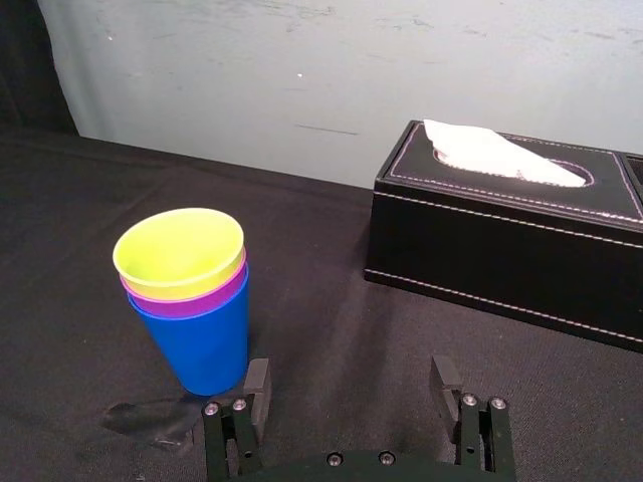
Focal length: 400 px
the point at 4,258 depth (from camera)	34.7 cm
farther target (the point at 149,42, the point at 150,421)	the point at 149,42
deeper object, the point at 558,323 vs the point at 223,286	the point at 558,323
distance between the point at 558,323 and the point at 150,421	28.4 cm
the point at 235,340 distance from viewpoint	22.6 cm
distance from camera to the point at 579,254	25.1 cm
